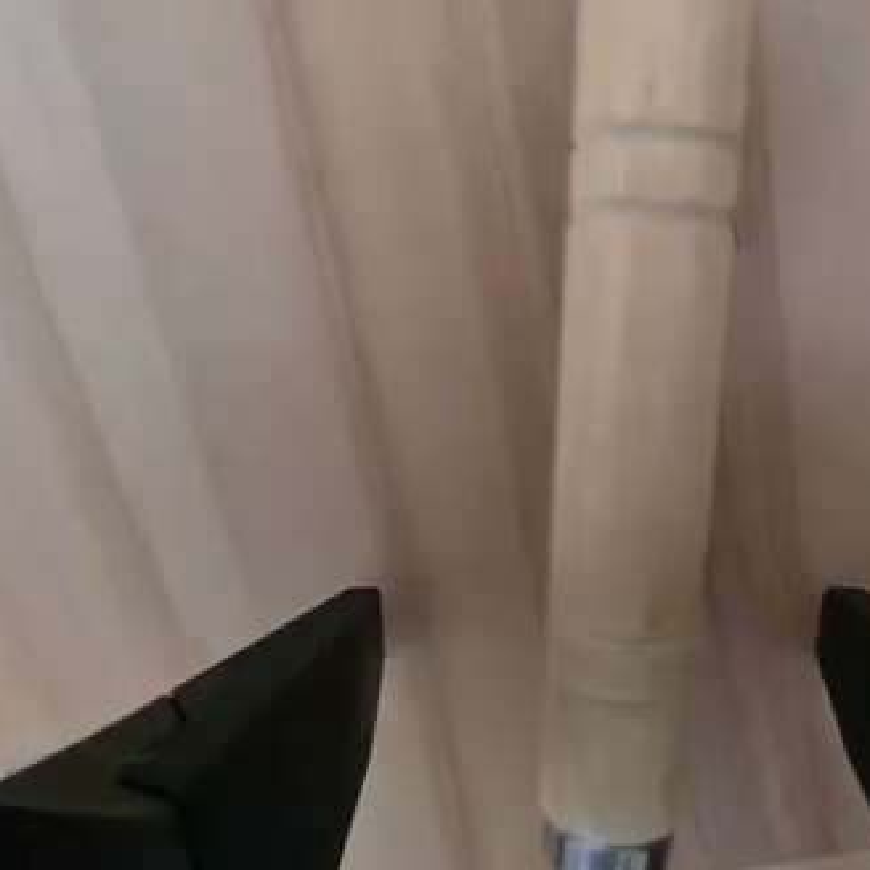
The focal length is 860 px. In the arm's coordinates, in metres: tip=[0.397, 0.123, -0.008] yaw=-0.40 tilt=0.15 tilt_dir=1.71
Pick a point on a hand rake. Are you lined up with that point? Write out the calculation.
Hand rake: at (643, 452)
Going straight down, the gripper lands at: (611, 634)
Error right in the picture ≈ 0.002 m
Error up in the picture ≈ 0.027 m
Picture right, in the arm's axes = (cos(yaw), sin(yaw)) = (cos(-0.40), sin(-0.40)) = (0.921, -0.389)
Picture up, in the arm's axes = (-sin(yaw), cos(yaw)) = (0.389, 0.921)
Move = error right * picture right + error up * picture up = 0.002 * (0.921, -0.389) + 0.027 * (0.389, 0.921) = (0.012, 0.024) m
Goal = tip + move = (0.397, 0.123) + (0.012, 0.024) = (0.409, 0.147) m
Distance to move = sqrt(0.012^2 + 0.024^2) = 0.027 m
Lined up (within 0.02 m)? 0.027 >= 0.02, so no
